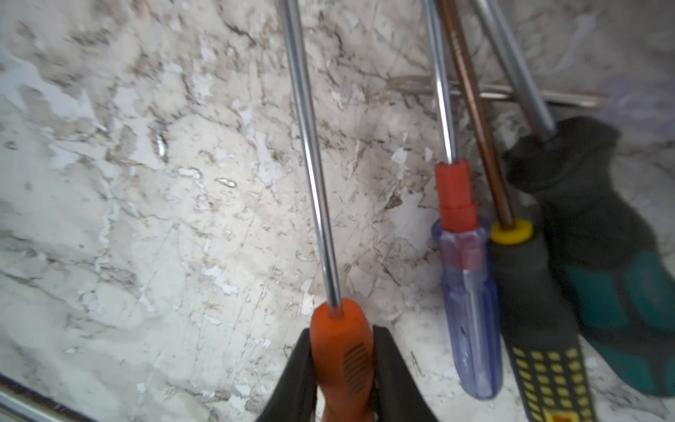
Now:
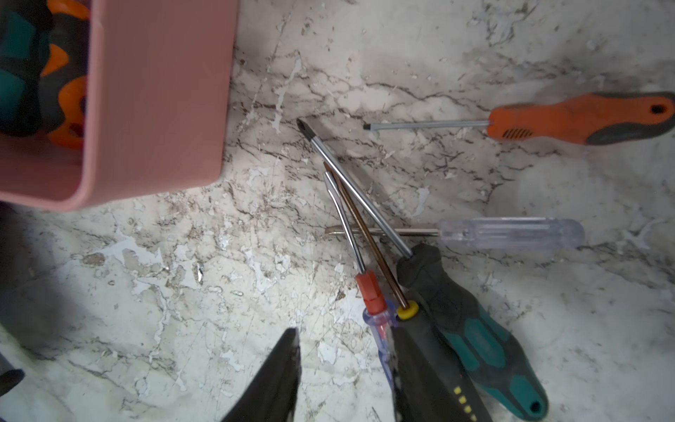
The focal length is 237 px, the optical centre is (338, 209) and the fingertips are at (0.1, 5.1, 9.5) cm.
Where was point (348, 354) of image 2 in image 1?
[391, 285]
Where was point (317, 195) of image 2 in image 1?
[382, 8]
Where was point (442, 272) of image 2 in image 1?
[610, 169]
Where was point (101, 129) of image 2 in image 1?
out of view
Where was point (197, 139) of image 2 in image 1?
out of view
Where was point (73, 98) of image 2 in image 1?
out of view
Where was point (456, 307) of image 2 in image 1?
[624, 231]
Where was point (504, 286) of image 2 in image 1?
[657, 212]
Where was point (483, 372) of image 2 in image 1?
[629, 334]
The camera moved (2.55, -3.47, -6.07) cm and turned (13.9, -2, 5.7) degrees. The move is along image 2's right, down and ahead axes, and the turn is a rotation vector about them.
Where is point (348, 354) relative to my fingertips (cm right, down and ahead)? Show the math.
In image 1: (391, 285)
Lens distortion: small
With the camera's turn undone = (391, 285) rotated by (-13.9, 2, -5.7) degrees = (418, 349)
Shift in x = 418 - 348 = 70 px
Pixels from centre = 418 - 338 = 80 px
Depth = (focal length * move right - pixels from centre * move ahead) / shift = (237 * 2.55 - 80 * (-6.07)) / 70 = (604.35 - (-485.6)) / 70 = 1089.95 / 70 = 15.6 cm
Right of the camera ≈ 0.7 cm
Down from the camera ≈ 8.9 cm
From the fingertips = (right, down, depth) - fingertips = (0.7, 8.9, 15.6) - (0.1, 5.1, 9.5) = (0.6, 3.8, 6.1) cm
Between the fingers? no
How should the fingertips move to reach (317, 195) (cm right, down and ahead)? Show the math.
In image 1: (382, 8)
Lens distortion: small
With the camera's turn undone = (382, 8) rotated by (-13.9, 2, -5.7) degrees = (369, 88)
Shift in y = 88 - 195 = -107 px
Pixels from centre = 88 - 209 = -121 px
Depth = (focal length * move down - pixels from centre * move ahead) / shift = (237 * (-3.47) - (-121) * (-6.07)) / (-107) = (-822.39 - 734.47) / (-107) = -1556.86 / (-107) = 14.6 cm
Right of the camera = (x - centre x) * depth / focal length = (317 - 338) * 14.6 / 237 = -1.3 cm
Down from the camera = (y - centre y) * depth / focal length = (195 - 209) * 14.6 / 237 = -0.9 cm
From the fingertips = (right, down, depth) - fingertips = (-1.3, -0.9, 14.6) - (0.1, 5.1, 9.5) = (-1.4, -6.0, 5.1) cm
Between the fingers? no
